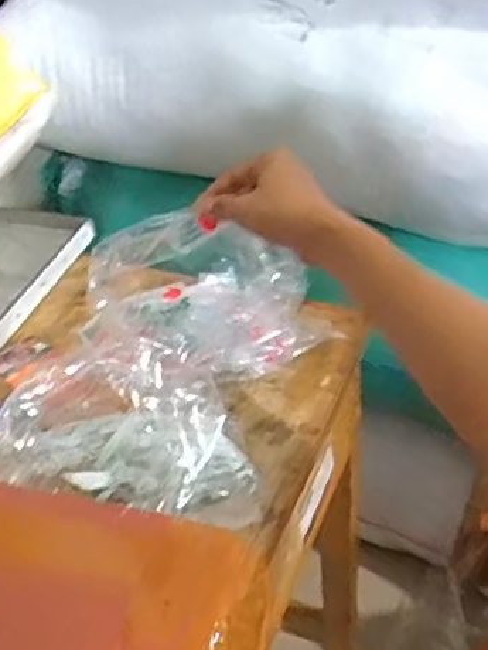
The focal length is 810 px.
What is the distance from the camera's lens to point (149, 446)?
2.081ft

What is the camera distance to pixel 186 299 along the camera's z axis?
78.0 cm

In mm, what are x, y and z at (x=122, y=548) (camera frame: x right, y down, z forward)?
(-64, 119, 436)

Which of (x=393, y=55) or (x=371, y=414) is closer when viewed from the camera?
(x=393, y=55)

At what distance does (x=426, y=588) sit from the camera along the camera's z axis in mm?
1380

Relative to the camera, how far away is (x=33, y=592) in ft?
1.390

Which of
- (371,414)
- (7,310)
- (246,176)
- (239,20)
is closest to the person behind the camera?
(246,176)

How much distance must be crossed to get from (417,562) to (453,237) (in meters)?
0.640

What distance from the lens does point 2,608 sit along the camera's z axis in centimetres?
42.0

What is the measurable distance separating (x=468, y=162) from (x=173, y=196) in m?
0.462

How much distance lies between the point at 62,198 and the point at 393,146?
56.5 cm

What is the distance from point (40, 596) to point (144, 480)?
0.197m

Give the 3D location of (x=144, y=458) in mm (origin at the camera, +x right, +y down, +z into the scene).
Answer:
(-76, 103, 631)

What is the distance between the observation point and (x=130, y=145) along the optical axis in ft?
3.481

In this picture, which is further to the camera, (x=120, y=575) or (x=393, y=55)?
(x=393, y=55)

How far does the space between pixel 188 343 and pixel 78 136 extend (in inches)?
17.93

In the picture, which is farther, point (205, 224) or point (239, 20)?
point (239, 20)

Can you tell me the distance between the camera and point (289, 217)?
59.2 centimetres

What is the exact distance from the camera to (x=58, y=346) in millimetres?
789

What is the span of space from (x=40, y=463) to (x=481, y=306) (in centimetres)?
34.9

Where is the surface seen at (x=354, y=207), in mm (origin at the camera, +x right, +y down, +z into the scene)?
(143, -152, 1036)

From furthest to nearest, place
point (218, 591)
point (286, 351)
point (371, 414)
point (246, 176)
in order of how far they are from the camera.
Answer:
point (371, 414) → point (286, 351) → point (246, 176) → point (218, 591)

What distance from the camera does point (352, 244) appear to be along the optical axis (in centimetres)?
55.8
